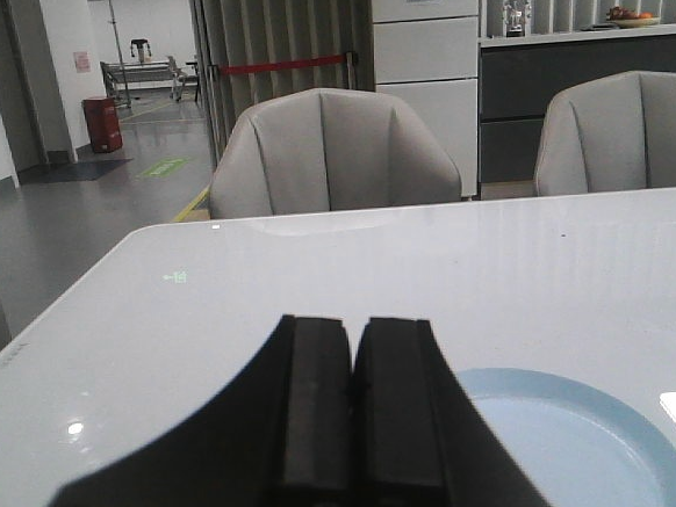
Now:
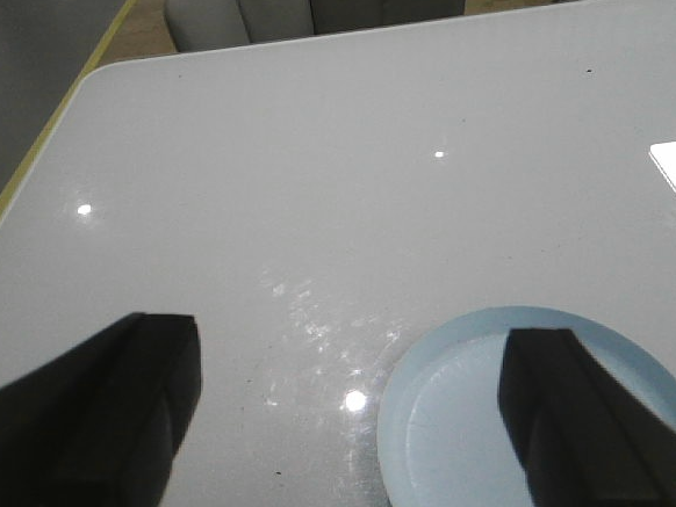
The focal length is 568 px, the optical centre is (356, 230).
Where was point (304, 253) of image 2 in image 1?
hidden
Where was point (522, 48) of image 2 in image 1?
[506, 221]
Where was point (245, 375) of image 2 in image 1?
hidden
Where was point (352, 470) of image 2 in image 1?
hidden
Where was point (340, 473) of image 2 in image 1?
hidden
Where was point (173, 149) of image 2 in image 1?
[202, 275]
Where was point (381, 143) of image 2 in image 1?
[384, 274]
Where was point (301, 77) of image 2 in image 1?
[318, 234]
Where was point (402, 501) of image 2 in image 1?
out of view
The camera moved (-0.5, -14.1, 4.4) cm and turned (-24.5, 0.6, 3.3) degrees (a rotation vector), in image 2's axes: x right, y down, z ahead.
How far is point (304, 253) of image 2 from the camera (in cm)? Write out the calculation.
In image 1: hidden, so can't triangulate
Estimated depth ~ 48.3 cm
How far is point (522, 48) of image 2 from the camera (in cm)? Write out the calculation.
In image 1: (506, 221)
Lens distortion: small
With the camera's turn undone = (506, 221) rotated by (24.5, -0.6, -3.3) degrees = (507, -49)
Disparity in y = -49 - 48 = -97 px
Pixels from centre = -49 - 230 = -279 px
Depth = (focal length * move down - pixels from centre * move ahead) / disparity = (568 * (-14.1) - (-279) * 4.4) / (-97) = (-8008.8 - (-1227.6)) / (-97) = -6781.2 / (-97) = 69.9 cm
